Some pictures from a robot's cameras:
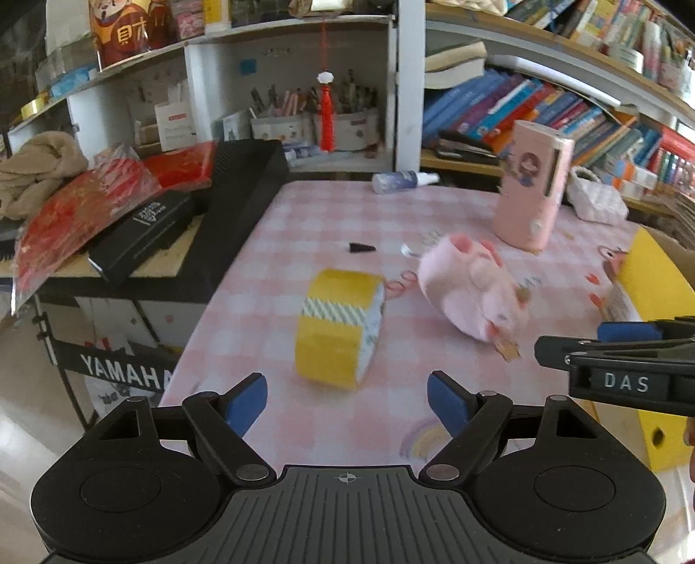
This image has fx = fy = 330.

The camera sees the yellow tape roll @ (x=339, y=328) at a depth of 0.20 metres.
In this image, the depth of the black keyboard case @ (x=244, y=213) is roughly 0.41 metres.
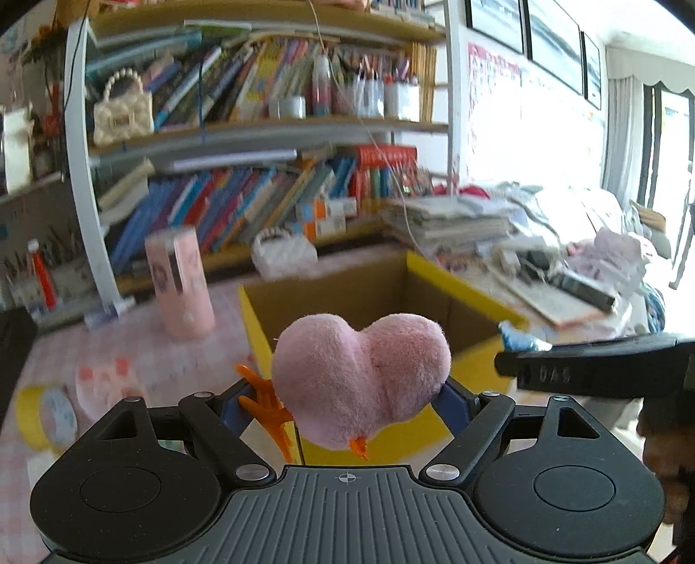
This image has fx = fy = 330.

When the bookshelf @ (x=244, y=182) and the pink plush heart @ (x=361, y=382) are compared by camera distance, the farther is the bookshelf.
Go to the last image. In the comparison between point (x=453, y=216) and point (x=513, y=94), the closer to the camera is point (x=453, y=216).
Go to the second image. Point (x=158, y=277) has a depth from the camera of 0.42 metres.
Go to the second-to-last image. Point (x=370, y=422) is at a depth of 0.23 metres.
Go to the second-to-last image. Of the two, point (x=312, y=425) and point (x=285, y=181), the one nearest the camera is point (x=312, y=425).
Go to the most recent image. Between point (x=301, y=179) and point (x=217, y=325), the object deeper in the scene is point (x=301, y=179).
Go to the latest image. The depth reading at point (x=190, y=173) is 0.61 metres.
